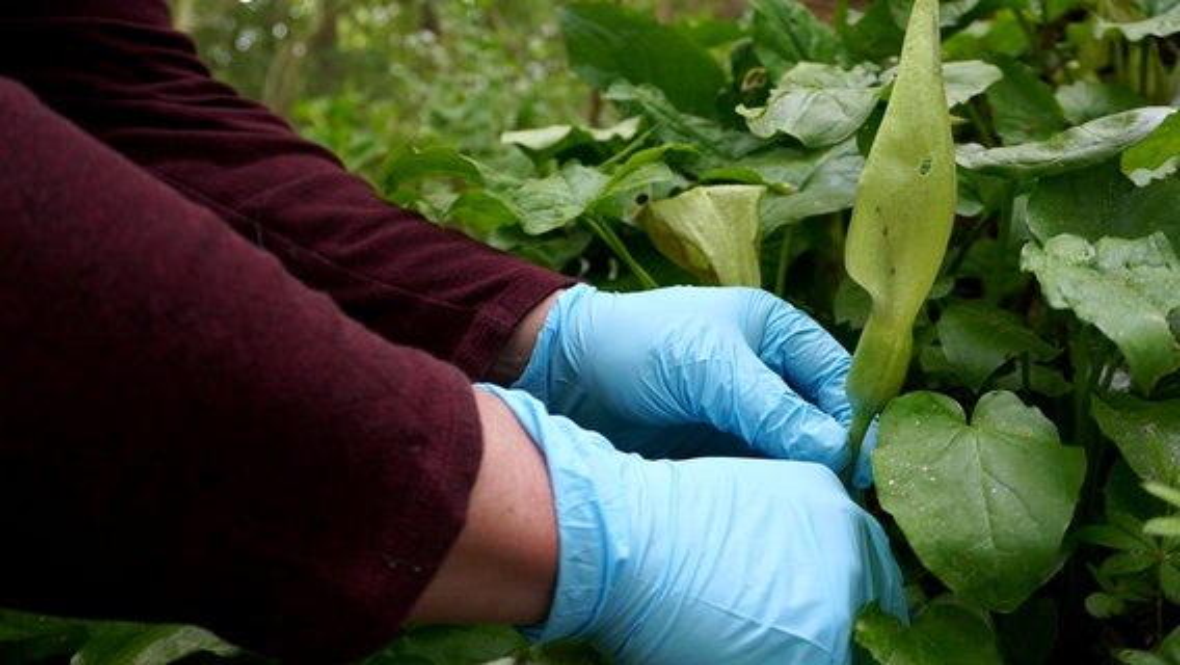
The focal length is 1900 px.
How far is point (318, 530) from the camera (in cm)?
69.0
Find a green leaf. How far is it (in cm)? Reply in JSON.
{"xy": [979, 491], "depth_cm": 73.6}
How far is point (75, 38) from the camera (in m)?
0.925
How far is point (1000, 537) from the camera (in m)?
0.725
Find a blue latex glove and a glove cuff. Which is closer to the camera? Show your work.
Blue latex glove: at (696, 373), depth ≈ 90.7 cm
Glove cuff: at (574, 516), depth ≈ 75.9 cm
Comparison: 75.9 < 90.7
Closer: glove cuff
